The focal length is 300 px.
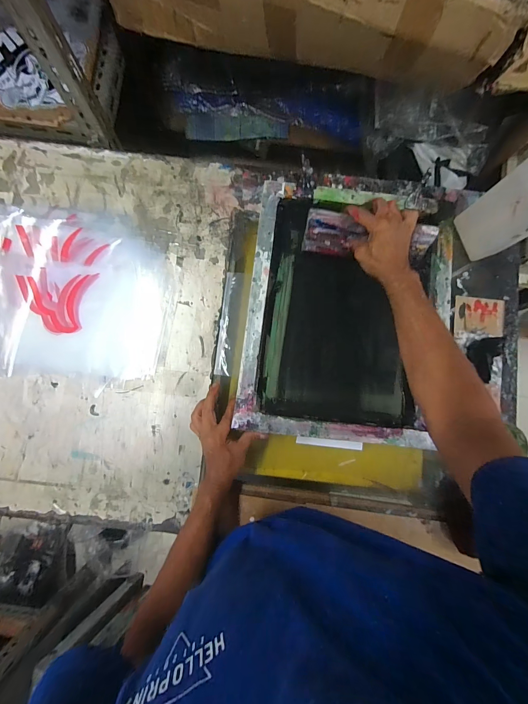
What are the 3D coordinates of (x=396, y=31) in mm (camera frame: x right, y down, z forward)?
(161, -390, 362)

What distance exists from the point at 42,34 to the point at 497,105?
2.765 ft

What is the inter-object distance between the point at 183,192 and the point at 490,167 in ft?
2.386

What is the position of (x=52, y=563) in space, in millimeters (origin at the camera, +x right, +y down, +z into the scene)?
(-786, 786, 1105)

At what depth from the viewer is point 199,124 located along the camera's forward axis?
75.9 cm

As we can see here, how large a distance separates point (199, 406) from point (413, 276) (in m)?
0.399

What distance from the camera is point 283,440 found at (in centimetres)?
58.7

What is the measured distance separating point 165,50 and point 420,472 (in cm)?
101.4

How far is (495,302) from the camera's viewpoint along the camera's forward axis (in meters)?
0.571

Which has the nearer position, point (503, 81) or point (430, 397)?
point (430, 397)

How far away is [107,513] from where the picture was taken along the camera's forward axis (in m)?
0.527

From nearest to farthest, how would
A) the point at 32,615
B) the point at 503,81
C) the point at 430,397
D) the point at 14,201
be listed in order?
1. the point at 430,397
2. the point at 503,81
3. the point at 14,201
4. the point at 32,615

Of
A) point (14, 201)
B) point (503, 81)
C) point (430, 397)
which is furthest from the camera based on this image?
point (14, 201)

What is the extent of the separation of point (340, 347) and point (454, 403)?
0.220 metres

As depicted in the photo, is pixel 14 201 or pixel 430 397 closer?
pixel 430 397

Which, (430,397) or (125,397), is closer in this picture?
(430,397)

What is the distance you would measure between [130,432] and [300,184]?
0.549 meters

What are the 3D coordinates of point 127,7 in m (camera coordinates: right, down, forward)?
(-0.217, -0.550, 0.474)

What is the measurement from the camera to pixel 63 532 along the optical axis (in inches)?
45.91

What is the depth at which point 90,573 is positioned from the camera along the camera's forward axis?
1.048 m

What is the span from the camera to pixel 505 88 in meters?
0.512

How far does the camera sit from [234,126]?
2.508ft

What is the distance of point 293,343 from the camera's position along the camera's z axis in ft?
1.811
